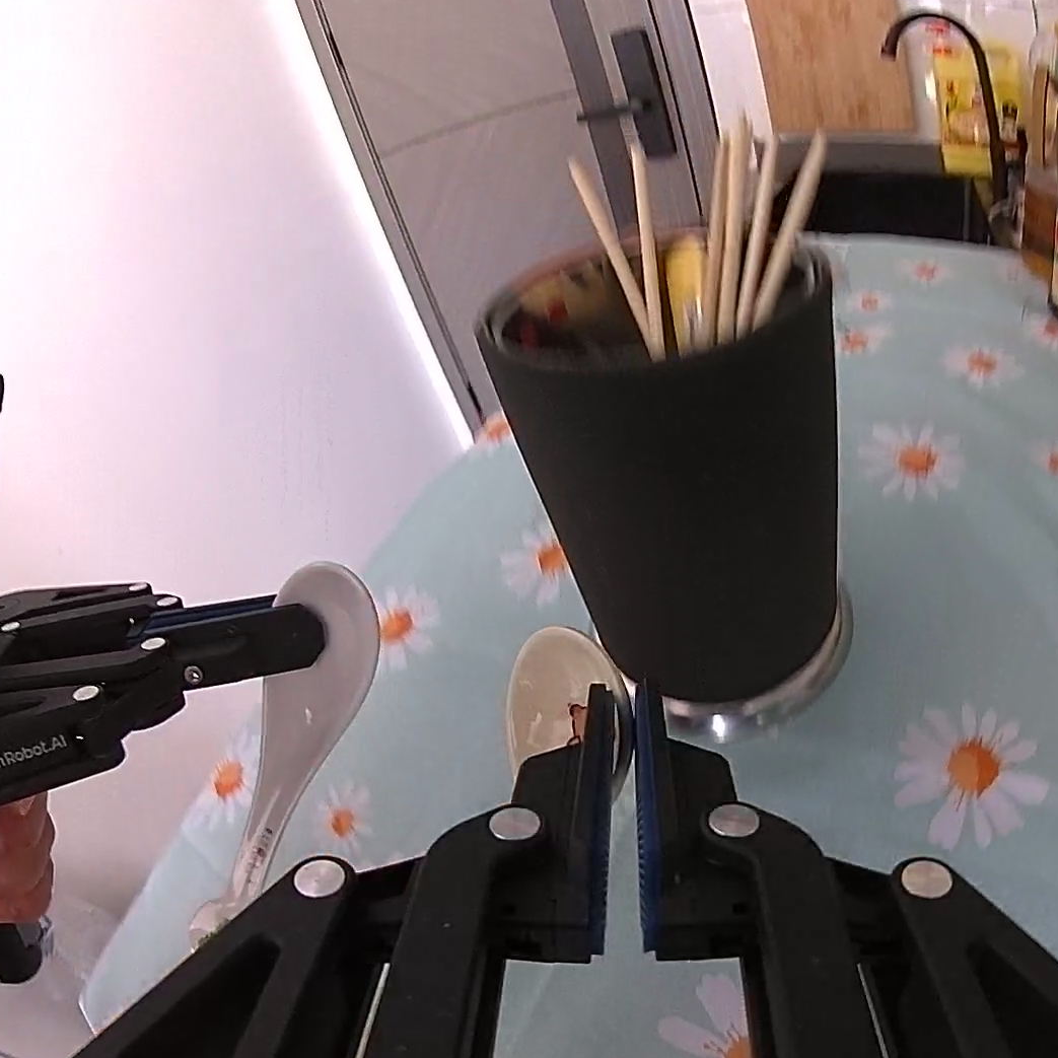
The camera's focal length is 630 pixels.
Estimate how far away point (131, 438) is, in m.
1.010
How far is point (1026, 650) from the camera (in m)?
0.225
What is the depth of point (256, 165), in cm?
107.8
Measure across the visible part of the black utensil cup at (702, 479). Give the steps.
Actual span ≈ 9.3 cm
Endpoints: (536, 487), (837, 474)
Apparent span = √((837 − 536)² + (487 − 474)²) = 301 px
